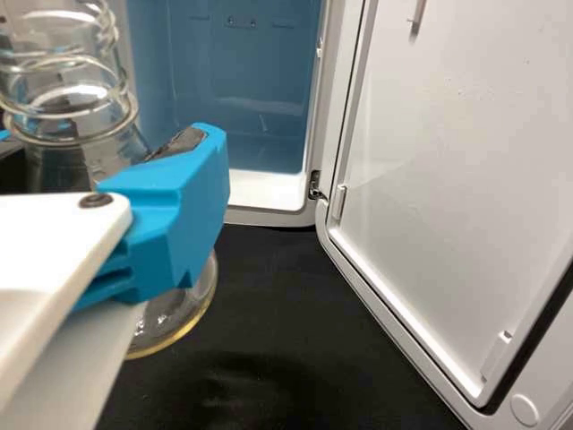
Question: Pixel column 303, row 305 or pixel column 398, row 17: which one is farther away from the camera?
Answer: Pixel column 303, row 305

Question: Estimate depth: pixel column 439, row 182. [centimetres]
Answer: About 25.3cm

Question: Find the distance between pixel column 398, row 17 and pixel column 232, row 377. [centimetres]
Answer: About 27.7cm

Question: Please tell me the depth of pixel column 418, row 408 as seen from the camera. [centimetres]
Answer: About 27.1cm

